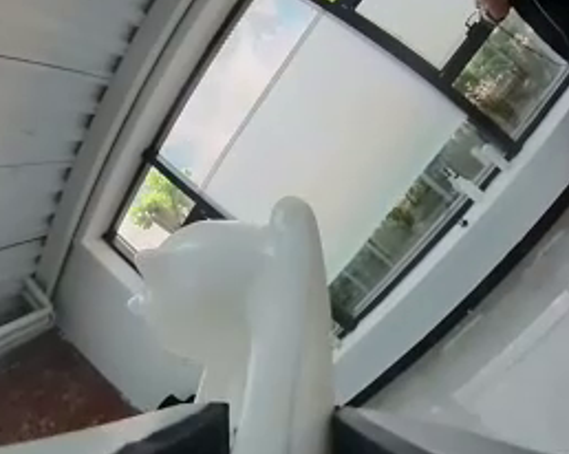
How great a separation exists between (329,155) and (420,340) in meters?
1.37

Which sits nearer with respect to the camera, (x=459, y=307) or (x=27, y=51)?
(x=27, y=51)

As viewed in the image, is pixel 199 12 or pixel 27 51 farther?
pixel 199 12

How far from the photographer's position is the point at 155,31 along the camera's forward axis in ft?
6.45

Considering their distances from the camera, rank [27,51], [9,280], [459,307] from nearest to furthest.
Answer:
[27,51], [459,307], [9,280]

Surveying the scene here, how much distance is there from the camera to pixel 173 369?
2.58 metres

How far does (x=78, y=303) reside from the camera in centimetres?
273.7

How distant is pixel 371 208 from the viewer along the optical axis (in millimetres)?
2249

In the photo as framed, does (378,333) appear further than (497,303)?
Yes

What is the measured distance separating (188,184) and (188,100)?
64.4cm

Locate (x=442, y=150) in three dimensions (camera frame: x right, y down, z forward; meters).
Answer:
(1.029, -0.505, 2.057)

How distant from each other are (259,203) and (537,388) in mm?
1999

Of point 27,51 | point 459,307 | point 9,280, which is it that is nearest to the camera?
point 27,51

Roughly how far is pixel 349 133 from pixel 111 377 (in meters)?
3.01

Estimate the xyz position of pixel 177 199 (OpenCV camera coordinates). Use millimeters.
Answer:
(-850, -225, 2590)

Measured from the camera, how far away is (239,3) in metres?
2.17

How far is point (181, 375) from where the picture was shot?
2569 mm

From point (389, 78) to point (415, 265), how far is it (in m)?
1.25

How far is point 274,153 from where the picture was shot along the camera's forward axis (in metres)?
2.34

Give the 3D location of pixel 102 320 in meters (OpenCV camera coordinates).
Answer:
(-1.624, 0.824, 2.691)

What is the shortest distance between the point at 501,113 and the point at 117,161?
267.5 centimetres

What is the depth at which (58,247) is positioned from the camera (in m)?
2.54

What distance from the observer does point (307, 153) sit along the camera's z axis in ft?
7.50
